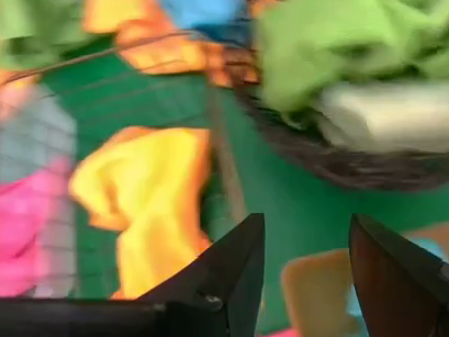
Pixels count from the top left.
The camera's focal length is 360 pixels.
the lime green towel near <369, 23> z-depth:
23.1 cm
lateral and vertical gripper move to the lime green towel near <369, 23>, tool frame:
right 5.8 cm, up 6.5 cm
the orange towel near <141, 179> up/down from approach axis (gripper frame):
down 8.1 cm
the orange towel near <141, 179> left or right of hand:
left
